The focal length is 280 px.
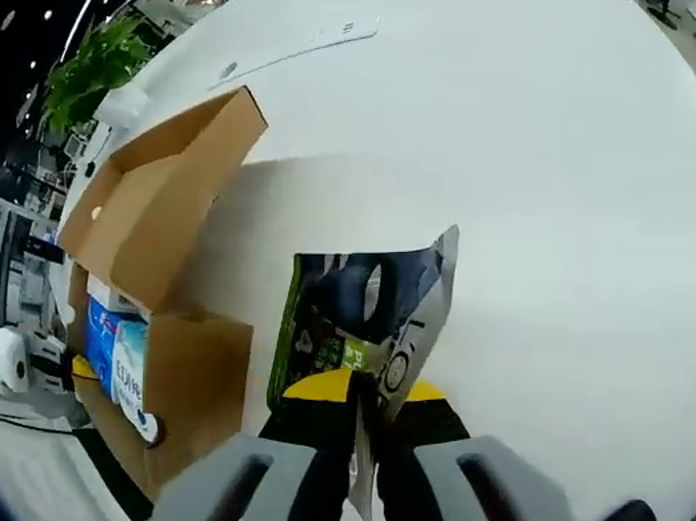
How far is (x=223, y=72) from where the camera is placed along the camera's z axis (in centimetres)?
34.6

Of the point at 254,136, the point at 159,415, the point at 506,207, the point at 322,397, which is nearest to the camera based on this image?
the point at 322,397

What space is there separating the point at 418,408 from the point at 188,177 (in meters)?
0.149

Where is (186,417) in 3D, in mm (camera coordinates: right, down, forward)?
(-100, 99, 133)

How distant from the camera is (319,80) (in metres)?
0.243

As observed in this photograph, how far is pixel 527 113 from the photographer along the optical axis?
15.5cm

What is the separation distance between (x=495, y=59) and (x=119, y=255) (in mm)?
300

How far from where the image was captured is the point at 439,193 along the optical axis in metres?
0.169

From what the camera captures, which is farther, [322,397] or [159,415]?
[159,415]

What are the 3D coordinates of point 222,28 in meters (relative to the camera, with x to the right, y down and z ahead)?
(-0.317, -0.566, 0.462)

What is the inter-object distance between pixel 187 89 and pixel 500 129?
524 mm

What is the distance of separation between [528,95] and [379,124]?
0.126 m

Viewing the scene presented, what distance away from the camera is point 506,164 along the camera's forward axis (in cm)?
15.5

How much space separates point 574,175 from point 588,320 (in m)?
0.094

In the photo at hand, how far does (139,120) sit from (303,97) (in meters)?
0.565

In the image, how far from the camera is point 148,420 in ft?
0.488

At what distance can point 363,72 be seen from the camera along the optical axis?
22.2 centimetres

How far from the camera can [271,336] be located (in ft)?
0.622

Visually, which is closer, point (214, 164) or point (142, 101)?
point (214, 164)

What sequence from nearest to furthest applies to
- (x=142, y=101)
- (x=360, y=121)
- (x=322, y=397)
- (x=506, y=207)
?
(x=322, y=397) < (x=506, y=207) < (x=360, y=121) < (x=142, y=101)

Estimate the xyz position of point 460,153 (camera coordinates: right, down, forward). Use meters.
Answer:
(0.076, -0.071, 0.169)

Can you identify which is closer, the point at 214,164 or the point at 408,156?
the point at 214,164

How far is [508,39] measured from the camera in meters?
0.172
